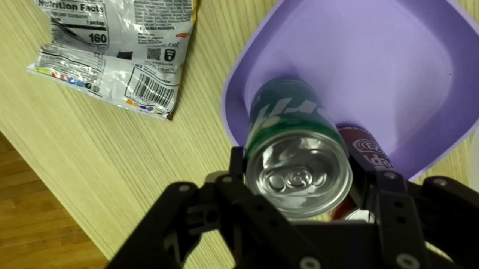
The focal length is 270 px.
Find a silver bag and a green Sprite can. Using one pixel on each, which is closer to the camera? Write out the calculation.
Silver bag: pixel (112, 56), depth ≈ 20.6 cm
Green Sprite can: pixel (288, 112), depth ≈ 15.2 cm
Comparison: 15.2 < 20.6
Closer to the camera: green Sprite can
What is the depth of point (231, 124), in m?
0.239
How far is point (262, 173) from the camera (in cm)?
14.4
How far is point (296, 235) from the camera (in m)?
0.078
